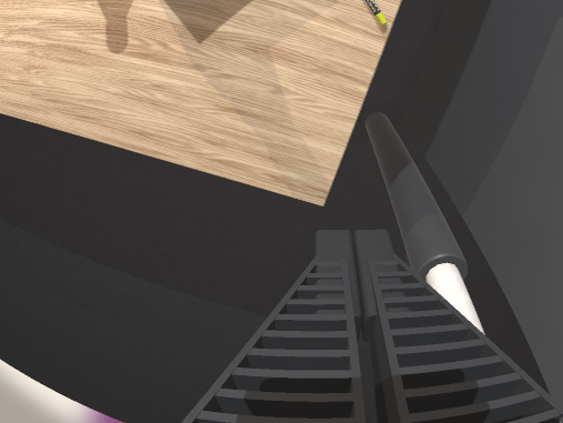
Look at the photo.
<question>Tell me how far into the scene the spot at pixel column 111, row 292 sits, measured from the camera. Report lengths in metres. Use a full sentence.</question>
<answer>The spot at pixel column 111, row 292 appears at a camera distance of 1.87 metres.</answer>
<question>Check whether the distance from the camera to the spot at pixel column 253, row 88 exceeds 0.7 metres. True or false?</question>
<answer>False</answer>
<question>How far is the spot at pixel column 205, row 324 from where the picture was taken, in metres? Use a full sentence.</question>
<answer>Along the camera's viewing axis, the spot at pixel column 205, row 324 is 1.89 metres out.</answer>
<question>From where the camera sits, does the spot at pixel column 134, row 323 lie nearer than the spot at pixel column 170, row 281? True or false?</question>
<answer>False</answer>
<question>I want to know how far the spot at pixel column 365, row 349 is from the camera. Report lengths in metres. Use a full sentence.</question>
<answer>Along the camera's viewing axis, the spot at pixel column 365, row 349 is 1.86 metres out.</answer>
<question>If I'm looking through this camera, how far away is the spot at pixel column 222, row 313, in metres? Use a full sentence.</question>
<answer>From the lens, the spot at pixel column 222, row 313 is about 1.81 metres away.</answer>
